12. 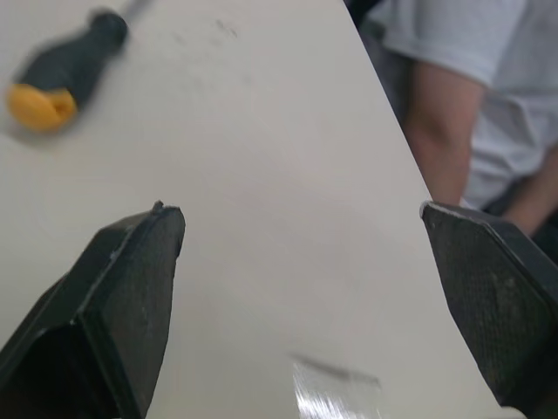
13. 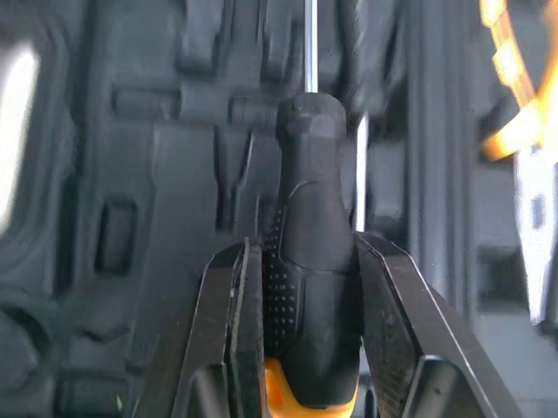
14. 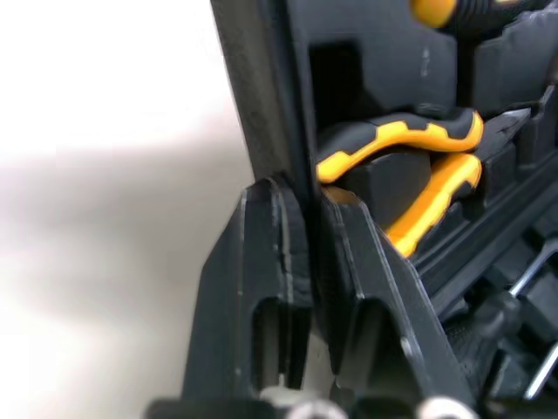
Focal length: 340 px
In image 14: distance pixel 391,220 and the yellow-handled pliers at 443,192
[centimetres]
Approx. 2.2 cm.
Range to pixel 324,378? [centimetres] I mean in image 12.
Approx. 13.6 cm.
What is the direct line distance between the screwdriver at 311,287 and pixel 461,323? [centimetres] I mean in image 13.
Approx. 3.2 cm.
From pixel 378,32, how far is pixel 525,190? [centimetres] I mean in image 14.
Approx. 11.5 cm.
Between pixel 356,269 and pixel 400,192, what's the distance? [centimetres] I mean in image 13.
Approx. 6.2 cm.
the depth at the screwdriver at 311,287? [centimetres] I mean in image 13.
Approx. 8.0 cm.
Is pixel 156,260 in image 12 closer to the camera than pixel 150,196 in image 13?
Yes.
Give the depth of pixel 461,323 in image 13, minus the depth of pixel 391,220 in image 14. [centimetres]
-3.9 cm.
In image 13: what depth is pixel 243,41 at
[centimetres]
Approx. 14.4 cm.
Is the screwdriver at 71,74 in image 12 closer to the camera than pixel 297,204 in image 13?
No.
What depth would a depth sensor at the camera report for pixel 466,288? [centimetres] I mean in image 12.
Approx. 7.6 cm.
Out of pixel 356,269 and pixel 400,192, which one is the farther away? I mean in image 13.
Pixel 400,192.
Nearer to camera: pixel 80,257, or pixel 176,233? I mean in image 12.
Pixel 80,257.
